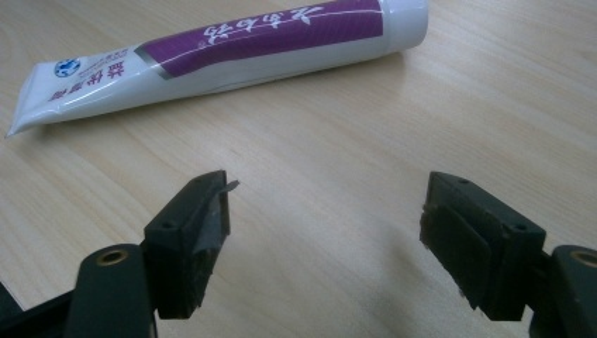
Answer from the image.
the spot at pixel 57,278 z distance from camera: 0.121 metres.
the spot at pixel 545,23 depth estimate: 0.180 metres.
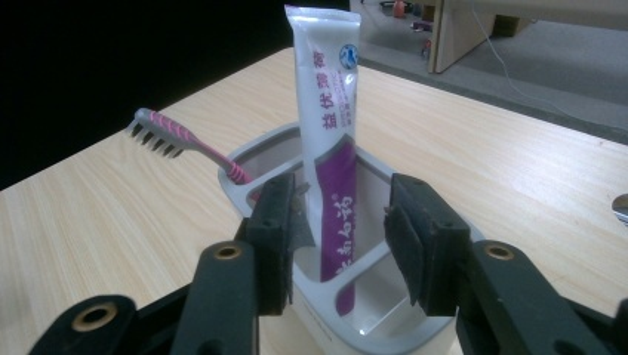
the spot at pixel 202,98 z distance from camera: 0.510 metres.
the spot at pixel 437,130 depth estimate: 0.375 metres.
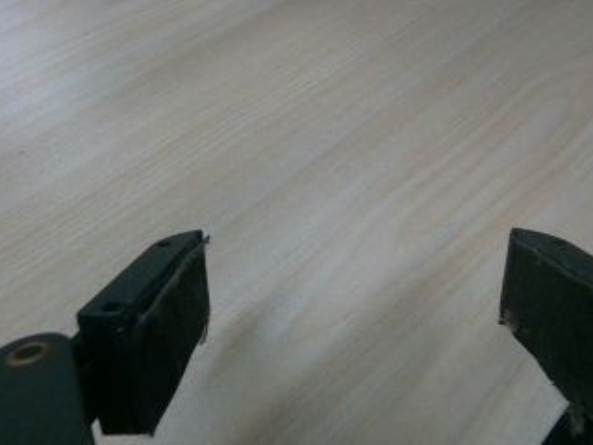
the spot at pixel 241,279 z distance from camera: 0.130 metres.
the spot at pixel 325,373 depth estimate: 0.115 metres.
